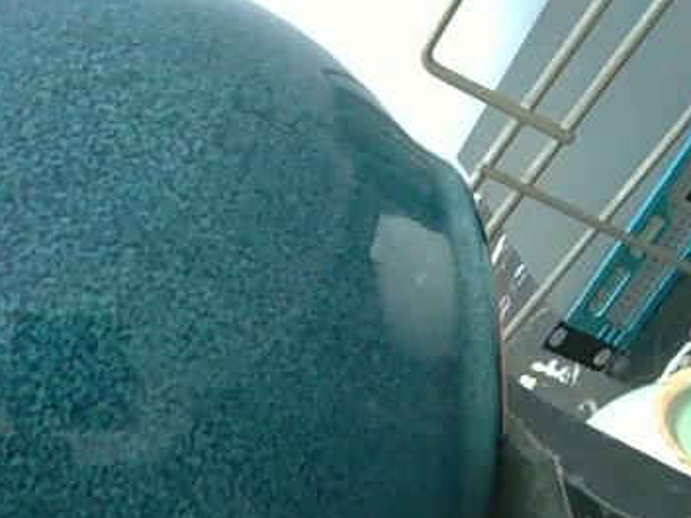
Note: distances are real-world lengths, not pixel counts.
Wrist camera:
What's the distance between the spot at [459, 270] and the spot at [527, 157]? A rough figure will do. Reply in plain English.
It's about 0.52 metres.

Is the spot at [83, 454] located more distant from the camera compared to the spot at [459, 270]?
nope

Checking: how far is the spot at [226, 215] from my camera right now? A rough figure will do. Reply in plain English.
Around 0.08 metres.

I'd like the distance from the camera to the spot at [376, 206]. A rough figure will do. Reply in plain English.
Looks like 0.09 metres.

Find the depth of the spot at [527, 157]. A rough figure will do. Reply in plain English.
It's about 0.60 metres away.

